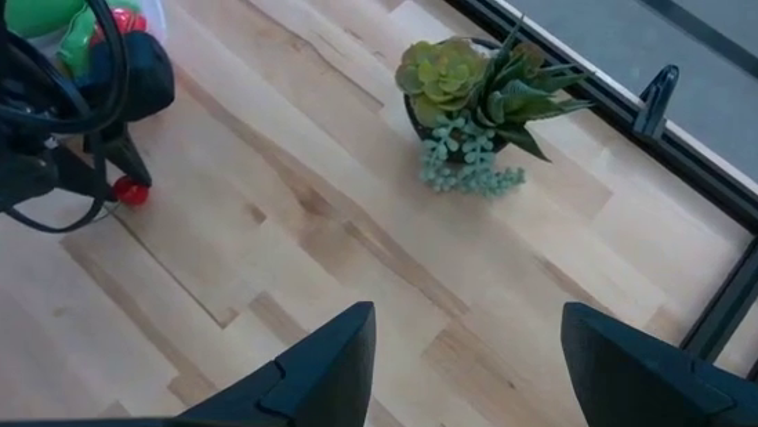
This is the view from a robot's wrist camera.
Operator: In 3D, how far are the fingertips from the potted succulent?
1: 14.5 cm 2: 8.3 cm 3: 25.2 cm
Robot: 3
